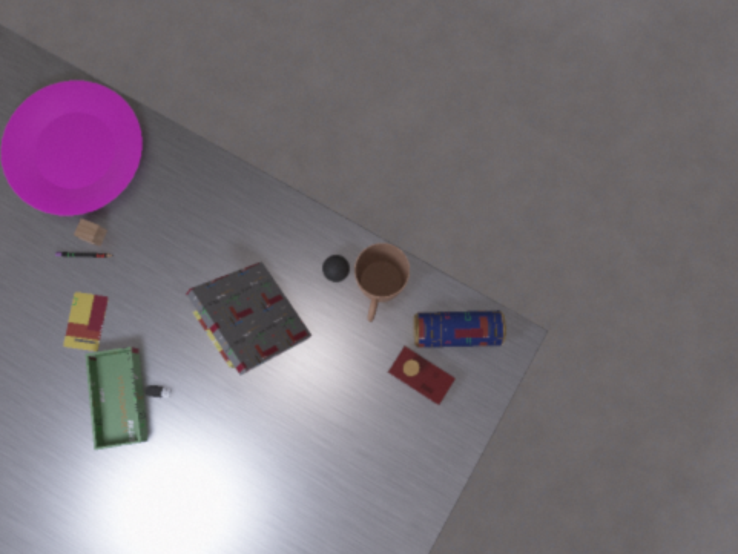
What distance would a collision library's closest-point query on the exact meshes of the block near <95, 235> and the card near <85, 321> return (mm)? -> 76
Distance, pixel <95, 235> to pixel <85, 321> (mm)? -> 134
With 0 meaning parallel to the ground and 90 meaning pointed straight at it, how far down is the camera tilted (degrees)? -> 80
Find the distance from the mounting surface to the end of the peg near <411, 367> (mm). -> 17
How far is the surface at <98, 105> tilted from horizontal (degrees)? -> 19
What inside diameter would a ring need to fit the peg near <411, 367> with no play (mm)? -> 23
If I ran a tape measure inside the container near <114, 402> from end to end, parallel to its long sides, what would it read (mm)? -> 134
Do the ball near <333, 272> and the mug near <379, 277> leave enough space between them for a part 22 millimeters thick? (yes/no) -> no
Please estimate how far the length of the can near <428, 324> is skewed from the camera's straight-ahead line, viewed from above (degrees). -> 89
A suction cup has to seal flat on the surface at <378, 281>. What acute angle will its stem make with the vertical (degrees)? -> 0
